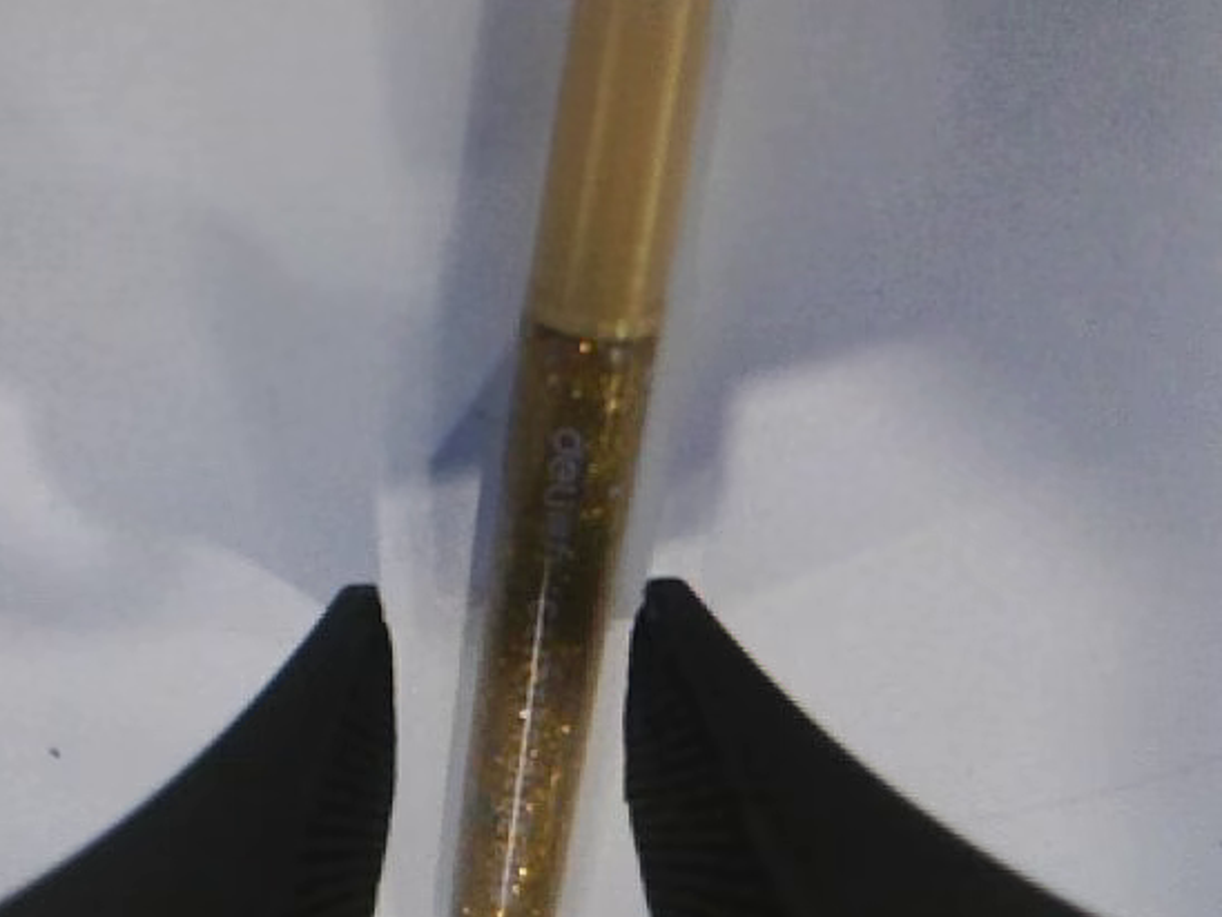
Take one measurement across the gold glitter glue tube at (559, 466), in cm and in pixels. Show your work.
Real size ~ 1.4 cm
Edges: (505, 458), (633, 477)
Size in pixels = sqrt((633 - 505)**2 + (477 - 458)**2) = 129 px
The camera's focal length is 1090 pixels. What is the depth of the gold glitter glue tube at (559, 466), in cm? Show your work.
Distance = focal length * real size / size in pixels = 1090 * 1.4 / 129 = 11.8 cm
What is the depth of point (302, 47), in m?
0.11
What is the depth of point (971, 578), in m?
0.13
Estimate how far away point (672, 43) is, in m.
0.10
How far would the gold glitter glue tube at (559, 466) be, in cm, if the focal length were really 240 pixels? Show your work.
Distance = focal length * real size / size in pixels = 240 * 1.4 / 129 = 2.6 cm
